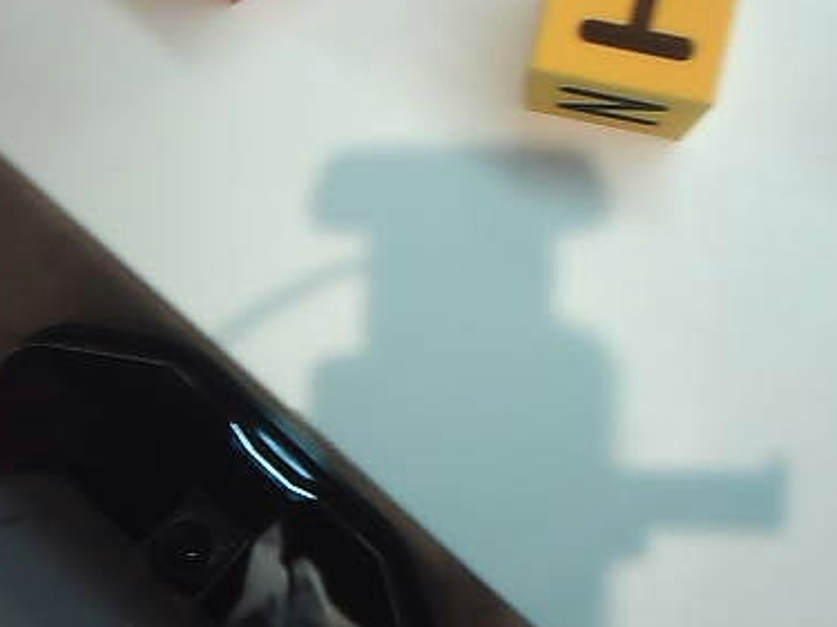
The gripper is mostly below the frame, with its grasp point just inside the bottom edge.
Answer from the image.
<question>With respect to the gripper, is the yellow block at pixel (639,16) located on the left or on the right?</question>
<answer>Right, as far as I can tell.</answer>
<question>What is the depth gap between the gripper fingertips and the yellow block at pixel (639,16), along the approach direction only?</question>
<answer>About 0.197 meters, forward only.</answer>
